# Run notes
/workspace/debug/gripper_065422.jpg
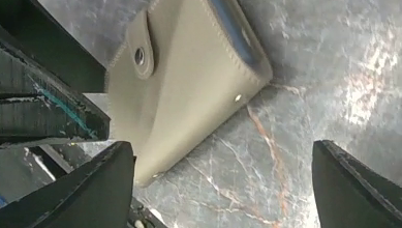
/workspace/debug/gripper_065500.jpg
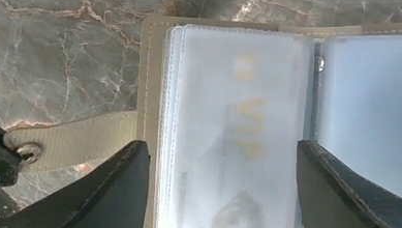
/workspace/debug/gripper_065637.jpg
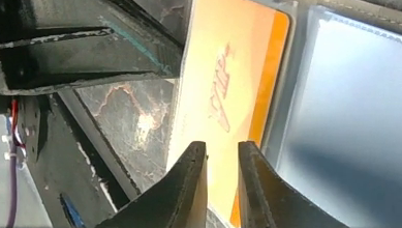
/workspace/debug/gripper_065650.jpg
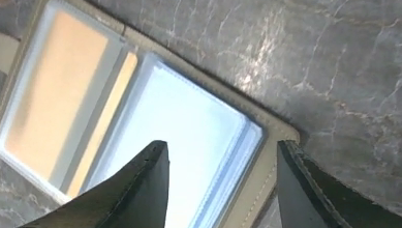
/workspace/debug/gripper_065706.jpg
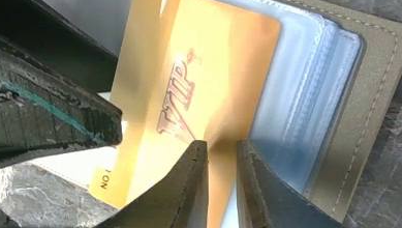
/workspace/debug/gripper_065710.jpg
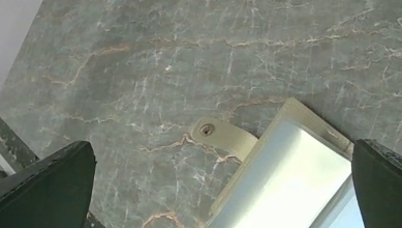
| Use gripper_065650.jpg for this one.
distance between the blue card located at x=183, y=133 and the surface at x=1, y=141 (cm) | 11.8 |
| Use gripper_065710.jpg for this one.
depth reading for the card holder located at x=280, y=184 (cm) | 28.1 |
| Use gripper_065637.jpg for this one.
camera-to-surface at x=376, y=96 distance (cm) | 12.0 |
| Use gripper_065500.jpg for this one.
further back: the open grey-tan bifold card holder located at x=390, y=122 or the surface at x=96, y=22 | surface at x=96, y=22 |
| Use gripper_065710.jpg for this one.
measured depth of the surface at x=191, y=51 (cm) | 41.8 |
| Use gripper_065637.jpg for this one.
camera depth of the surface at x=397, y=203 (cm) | 11.8 |
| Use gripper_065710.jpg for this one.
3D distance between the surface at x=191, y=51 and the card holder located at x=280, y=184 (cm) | 18.1 |
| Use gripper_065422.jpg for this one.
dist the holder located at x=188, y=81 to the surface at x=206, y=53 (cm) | 1.8 |
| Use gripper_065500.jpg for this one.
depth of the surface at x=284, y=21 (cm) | 19.9 |
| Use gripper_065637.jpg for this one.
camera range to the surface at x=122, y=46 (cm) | 19.7 |
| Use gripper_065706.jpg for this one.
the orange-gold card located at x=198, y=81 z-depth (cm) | 15.3 |
